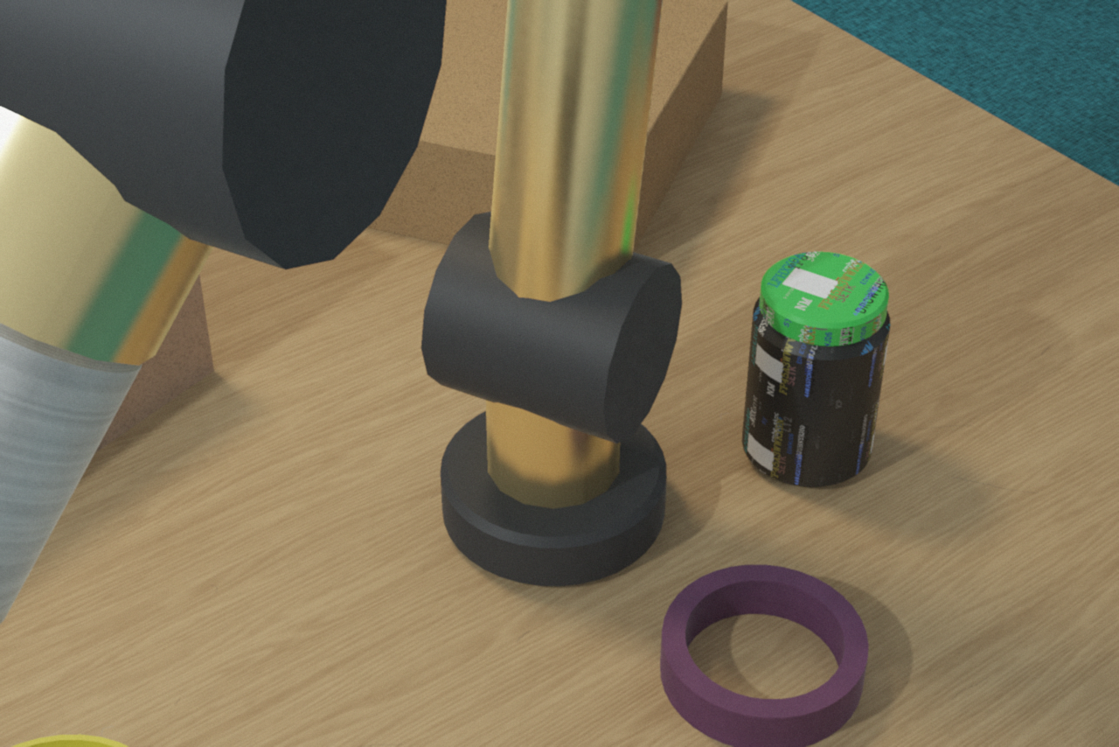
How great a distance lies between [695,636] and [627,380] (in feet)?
0.45

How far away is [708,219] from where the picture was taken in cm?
118.5

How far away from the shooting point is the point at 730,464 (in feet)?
3.29

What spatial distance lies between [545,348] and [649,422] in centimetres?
19.4

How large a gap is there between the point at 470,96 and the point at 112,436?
31.9 centimetres

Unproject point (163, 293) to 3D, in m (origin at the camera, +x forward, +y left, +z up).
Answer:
(0.406, 0.088, 0.018)

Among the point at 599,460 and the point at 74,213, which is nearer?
the point at 74,213

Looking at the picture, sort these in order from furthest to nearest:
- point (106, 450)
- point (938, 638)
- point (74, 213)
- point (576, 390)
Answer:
point (106, 450) → point (938, 638) → point (576, 390) → point (74, 213)

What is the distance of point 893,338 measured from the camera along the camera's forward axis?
1088mm

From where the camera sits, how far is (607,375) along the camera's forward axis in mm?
837

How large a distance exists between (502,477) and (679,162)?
14.62 inches

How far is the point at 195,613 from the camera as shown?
36.00 inches

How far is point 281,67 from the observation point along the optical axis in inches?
14.52

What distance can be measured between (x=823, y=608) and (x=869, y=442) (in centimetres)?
12.5

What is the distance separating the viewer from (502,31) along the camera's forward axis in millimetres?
1222

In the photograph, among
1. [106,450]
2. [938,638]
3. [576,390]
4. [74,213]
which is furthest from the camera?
[106,450]

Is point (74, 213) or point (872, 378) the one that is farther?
point (872, 378)

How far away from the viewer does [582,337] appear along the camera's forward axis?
841mm

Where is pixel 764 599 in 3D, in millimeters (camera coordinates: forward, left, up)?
(908, -102, -112)

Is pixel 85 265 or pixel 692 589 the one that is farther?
pixel 692 589

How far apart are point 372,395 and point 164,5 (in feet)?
2.28

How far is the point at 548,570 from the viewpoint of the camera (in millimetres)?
917

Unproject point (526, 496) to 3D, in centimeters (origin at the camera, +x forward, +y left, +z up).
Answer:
(92.2, 1.7, -6.2)
